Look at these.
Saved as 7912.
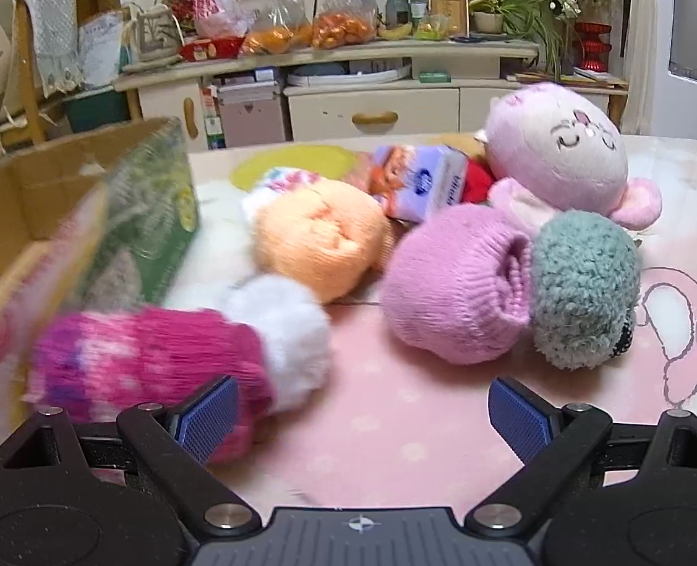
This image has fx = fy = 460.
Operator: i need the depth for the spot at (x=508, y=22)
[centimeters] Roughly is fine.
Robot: 108
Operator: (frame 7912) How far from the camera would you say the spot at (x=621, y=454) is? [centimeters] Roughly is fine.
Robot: 8
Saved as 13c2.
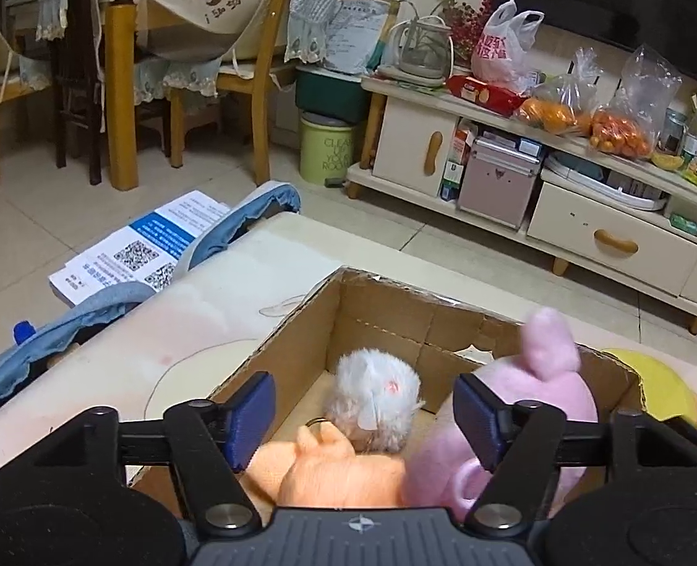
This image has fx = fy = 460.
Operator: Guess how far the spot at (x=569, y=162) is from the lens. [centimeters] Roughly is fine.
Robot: 115
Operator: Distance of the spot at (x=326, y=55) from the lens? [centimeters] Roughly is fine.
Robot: 145
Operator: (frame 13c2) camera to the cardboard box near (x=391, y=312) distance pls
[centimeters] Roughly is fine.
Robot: 28
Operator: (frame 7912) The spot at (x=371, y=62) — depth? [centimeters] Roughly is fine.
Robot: 112
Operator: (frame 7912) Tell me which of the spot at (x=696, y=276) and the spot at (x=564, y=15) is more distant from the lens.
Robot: spot at (x=564, y=15)
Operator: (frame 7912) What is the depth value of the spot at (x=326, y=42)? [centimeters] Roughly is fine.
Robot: 108
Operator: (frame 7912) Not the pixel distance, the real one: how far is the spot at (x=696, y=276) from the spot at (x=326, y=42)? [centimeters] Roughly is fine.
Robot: 112
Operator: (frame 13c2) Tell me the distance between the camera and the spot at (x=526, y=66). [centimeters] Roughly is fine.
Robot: 111
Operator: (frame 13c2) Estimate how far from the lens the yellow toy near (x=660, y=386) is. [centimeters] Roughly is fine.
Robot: 35
